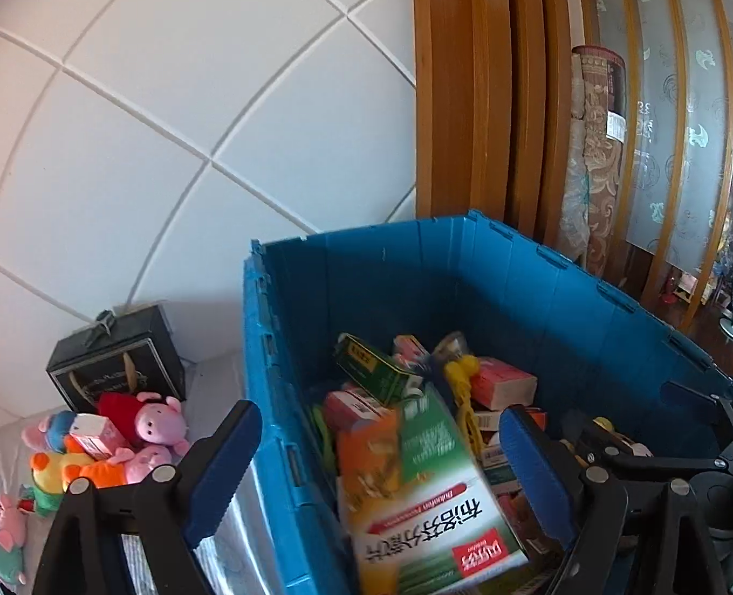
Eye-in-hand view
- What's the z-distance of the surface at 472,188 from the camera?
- 712 mm.
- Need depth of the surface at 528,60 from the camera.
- 569 mm.
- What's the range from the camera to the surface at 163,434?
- 428 mm.
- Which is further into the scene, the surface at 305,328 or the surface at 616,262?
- The surface at 616,262.
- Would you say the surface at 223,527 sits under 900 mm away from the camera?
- Yep.
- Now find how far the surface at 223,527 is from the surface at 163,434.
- 176 mm.
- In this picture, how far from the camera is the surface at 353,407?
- 412 mm.
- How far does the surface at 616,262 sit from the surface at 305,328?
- 1291 mm.
